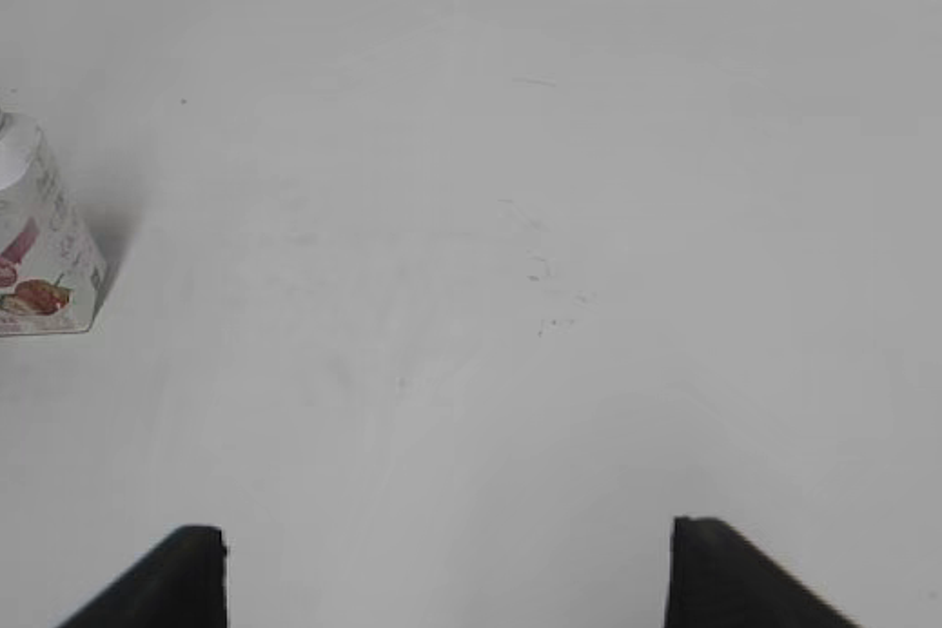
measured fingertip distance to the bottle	34.0 centimeters
